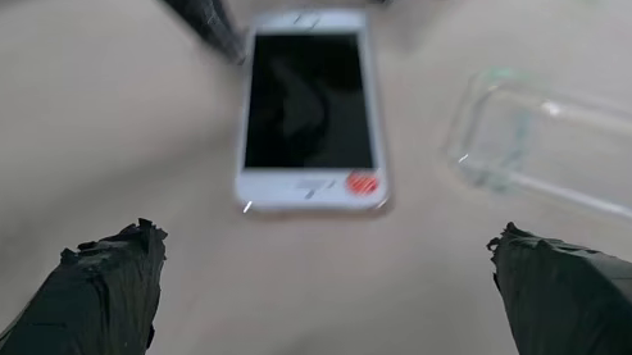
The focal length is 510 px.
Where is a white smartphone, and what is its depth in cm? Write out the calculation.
Position in the image: (310, 151)
Opposite edges: (244, 111), (377, 110)
Apparent span = sqrt((377 - 244)^2 + (111 - 110)^2) = 133 px
Real span ≈ 5.4 cm
Depth = focal length * real span / apparent span = 510 * 5.4 / 133 = 20.7 cm
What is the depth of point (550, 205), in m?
0.175
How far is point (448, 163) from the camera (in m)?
0.190
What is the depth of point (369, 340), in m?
0.148
